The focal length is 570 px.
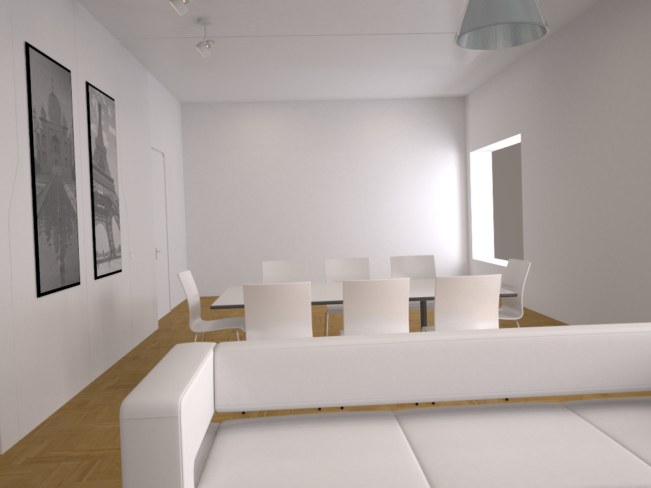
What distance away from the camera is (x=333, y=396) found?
2.33 meters

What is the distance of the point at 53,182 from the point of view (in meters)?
4.27

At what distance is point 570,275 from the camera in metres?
6.67

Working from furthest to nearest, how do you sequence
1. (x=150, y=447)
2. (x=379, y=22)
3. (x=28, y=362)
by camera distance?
(x=379, y=22) > (x=28, y=362) > (x=150, y=447)

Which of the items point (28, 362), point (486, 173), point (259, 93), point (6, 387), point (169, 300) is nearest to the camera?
point (6, 387)

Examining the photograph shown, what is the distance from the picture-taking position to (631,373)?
239 cm

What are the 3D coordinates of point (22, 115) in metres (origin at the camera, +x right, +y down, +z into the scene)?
(-2.06, -0.87, 3.84)

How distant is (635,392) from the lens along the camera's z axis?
4.22 m

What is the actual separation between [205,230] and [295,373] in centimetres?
826

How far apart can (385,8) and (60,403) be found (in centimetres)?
440

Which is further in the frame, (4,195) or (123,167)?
(123,167)

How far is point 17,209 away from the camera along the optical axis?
12.3ft

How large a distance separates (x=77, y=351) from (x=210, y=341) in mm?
1978

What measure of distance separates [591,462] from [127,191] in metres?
5.44

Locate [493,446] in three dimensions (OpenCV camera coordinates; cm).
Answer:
(61, 73, 207)

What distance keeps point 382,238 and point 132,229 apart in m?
5.21

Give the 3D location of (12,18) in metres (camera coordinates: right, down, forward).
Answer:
(-2.07, -1.50, 3.73)

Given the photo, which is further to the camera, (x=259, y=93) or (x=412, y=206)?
(x=412, y=206)

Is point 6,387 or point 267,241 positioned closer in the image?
point 6,387

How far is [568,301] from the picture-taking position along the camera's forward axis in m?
6.76

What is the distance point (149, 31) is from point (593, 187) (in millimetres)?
4928

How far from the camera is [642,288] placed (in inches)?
208

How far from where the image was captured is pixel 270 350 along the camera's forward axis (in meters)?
2.35
